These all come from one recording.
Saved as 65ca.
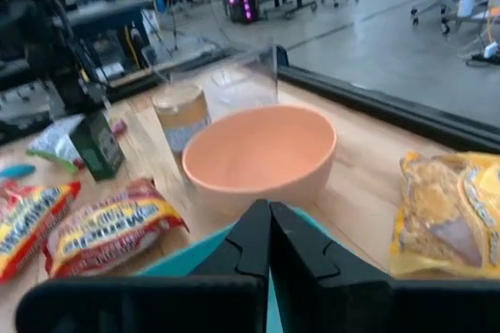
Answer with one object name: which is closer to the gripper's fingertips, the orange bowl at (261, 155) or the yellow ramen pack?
The yellow ramen pack.
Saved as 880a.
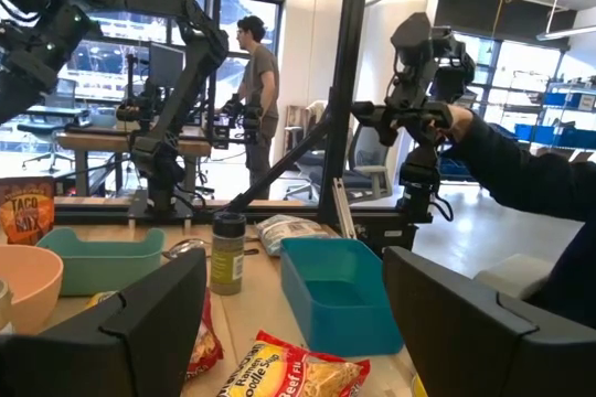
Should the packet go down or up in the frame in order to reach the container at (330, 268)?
Up.
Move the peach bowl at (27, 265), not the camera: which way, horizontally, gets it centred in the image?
Right.
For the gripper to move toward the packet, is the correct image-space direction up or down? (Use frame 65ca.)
Down.
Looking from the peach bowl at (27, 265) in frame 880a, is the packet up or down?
Down.
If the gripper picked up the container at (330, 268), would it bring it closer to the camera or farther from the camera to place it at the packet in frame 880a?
Closer.
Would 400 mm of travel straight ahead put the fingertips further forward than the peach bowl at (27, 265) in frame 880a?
Yes.
